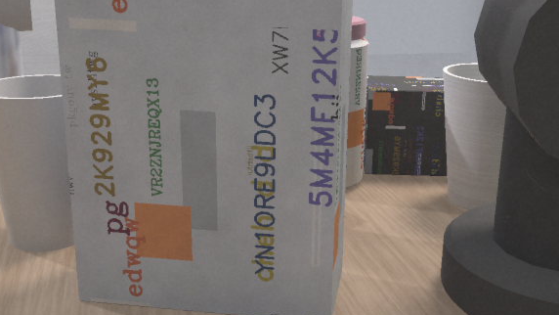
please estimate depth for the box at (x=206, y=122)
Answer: Roughly 36.6 cm.
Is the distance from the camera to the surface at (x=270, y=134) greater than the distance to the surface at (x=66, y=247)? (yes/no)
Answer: No.
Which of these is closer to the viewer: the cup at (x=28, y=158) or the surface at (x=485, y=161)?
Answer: The cup at (x=28, y=158).
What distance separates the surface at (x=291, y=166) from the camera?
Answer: Roughly 36.5 cm.
